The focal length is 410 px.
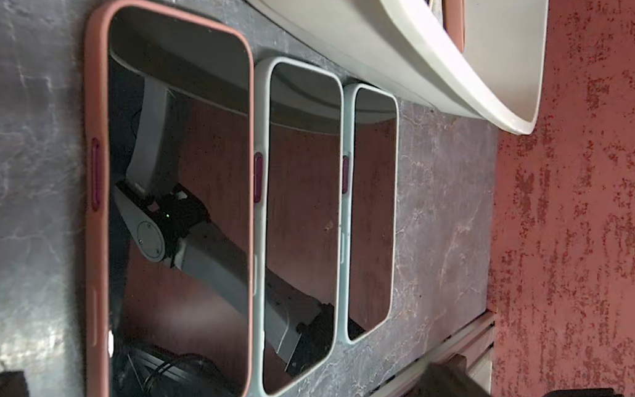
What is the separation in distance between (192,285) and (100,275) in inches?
1.56

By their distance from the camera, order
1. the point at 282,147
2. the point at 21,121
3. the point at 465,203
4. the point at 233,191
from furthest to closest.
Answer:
1. the point at 465,203
2. the point at 282,147
3. the point at 233,191
4. the point at 21,121

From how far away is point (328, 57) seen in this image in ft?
0.720

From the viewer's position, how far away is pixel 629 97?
0.658m

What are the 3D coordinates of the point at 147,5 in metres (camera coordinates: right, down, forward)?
(-0.054, -0.058, 0.121)

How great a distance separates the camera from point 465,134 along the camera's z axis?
20.39 inches

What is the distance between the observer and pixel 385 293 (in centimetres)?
31.4

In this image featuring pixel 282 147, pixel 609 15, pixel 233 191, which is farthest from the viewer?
pixel 609 15

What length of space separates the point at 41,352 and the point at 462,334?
53.3 cm

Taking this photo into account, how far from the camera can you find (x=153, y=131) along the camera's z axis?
0.130 meters

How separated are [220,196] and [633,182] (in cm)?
66.6

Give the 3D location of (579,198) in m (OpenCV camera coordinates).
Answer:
(0.357, -0.005, 0.684)

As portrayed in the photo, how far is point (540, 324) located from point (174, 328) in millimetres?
675

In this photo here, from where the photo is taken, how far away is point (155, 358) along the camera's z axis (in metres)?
0.141

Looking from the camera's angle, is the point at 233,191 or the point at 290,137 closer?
the point at 233,191

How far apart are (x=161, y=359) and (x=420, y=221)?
0.979 ft

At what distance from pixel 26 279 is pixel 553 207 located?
722 millimetres

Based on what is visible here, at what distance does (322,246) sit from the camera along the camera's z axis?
0.771ft

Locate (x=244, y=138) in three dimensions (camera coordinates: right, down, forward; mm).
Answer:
(-31, -24, 171)

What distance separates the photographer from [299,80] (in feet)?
0.662

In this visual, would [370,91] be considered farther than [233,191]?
Yes

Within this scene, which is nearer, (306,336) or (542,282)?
(306,336)

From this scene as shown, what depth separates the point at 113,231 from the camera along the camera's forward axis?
0.393 ft
